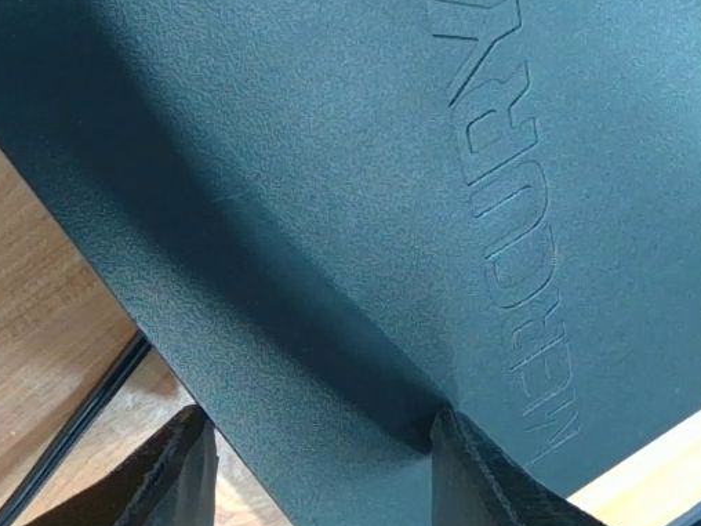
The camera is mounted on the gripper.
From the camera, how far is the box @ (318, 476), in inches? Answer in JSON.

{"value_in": 5.6}

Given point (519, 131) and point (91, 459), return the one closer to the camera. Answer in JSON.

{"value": "point (519, 131)"}

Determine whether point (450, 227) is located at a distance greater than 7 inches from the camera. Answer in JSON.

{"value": false}

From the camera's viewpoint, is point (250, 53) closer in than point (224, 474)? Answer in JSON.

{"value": true}

